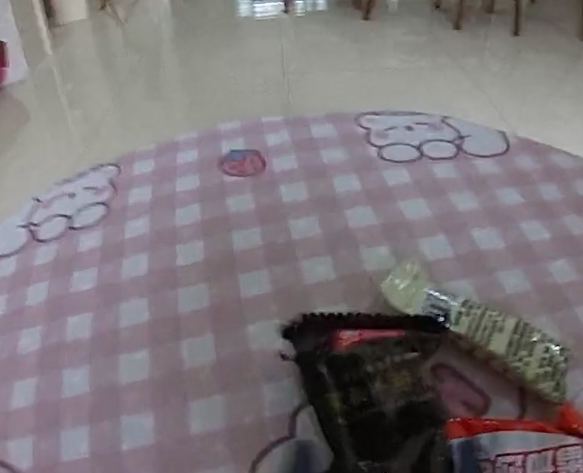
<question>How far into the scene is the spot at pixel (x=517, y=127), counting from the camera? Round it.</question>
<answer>159 cm</answer>
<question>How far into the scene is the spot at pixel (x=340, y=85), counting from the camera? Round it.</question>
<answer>184 cm</answer>
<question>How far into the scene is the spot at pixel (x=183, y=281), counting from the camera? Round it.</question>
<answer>18 cm</answer>
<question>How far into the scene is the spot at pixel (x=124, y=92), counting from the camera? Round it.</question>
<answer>201 cm</answer>
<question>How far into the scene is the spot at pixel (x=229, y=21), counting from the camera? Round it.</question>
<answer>257 cm</answer>
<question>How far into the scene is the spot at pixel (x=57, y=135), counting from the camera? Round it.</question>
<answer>182 cm</answer>
